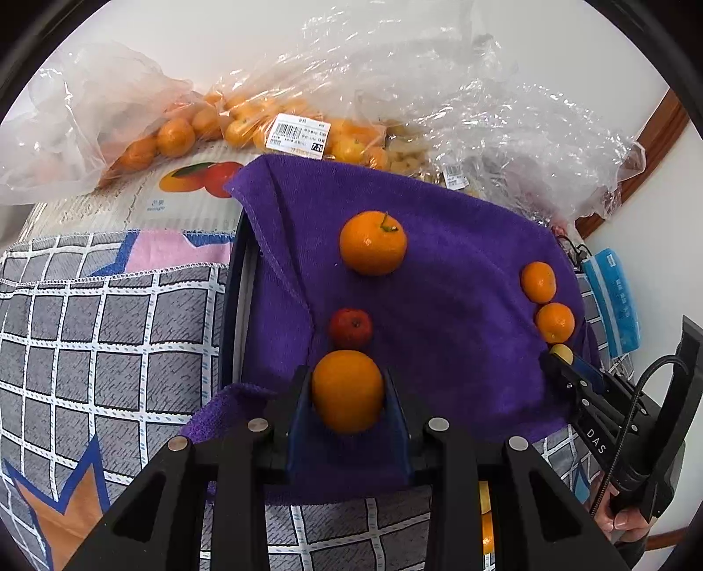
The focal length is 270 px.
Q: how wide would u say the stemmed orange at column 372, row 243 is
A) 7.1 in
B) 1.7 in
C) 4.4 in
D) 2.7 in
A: B)
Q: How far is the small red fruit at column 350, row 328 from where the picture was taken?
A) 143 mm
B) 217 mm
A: A)
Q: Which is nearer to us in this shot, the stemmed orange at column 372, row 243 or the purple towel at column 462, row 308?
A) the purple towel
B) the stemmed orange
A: B)
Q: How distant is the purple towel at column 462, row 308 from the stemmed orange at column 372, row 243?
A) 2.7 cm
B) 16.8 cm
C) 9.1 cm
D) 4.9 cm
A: C)
